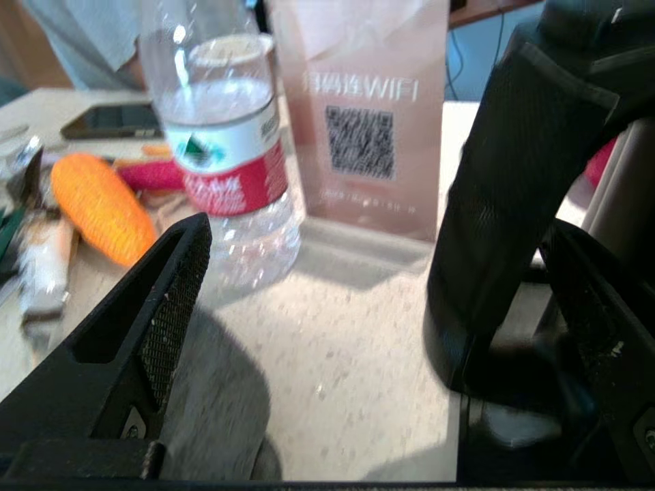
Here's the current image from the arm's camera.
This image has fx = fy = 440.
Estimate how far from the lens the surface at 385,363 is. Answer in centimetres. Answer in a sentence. Seen from the camera, the surface at 385,363 lies at a depth of 24.4 centimetres.
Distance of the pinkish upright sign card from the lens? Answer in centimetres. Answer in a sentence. The photo places the pinkish upright sign card at a depth of 26.4 centimetres.
